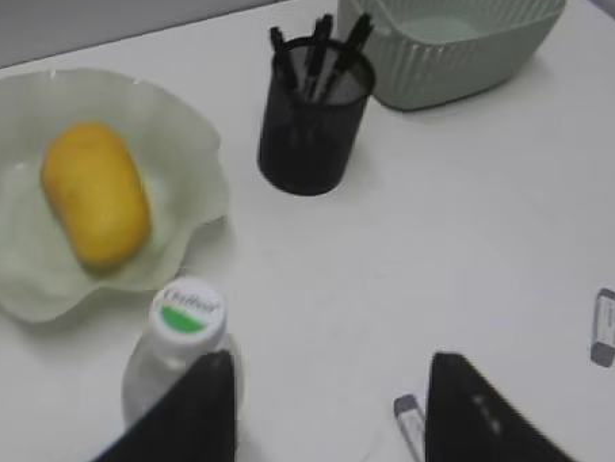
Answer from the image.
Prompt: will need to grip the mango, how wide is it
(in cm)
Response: 6.1 cm

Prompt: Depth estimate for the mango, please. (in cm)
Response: 45.6 cm

